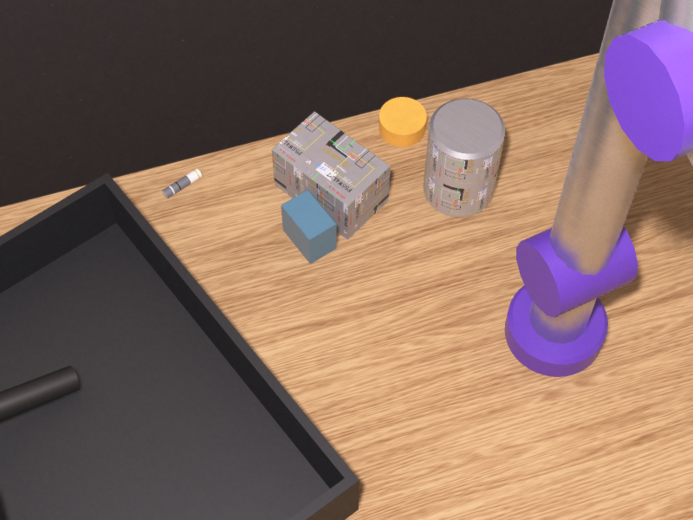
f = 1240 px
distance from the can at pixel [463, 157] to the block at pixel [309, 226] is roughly 0.16 m
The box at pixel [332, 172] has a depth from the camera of 1.23 m.
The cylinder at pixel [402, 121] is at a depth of 1.31 m.
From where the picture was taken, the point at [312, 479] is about 1.13 m away.
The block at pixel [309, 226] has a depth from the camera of 1.21 m.
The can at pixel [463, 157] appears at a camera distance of 1.18 m.
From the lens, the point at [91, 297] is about 1.22 m away.
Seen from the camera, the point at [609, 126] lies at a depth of 0.88 m.
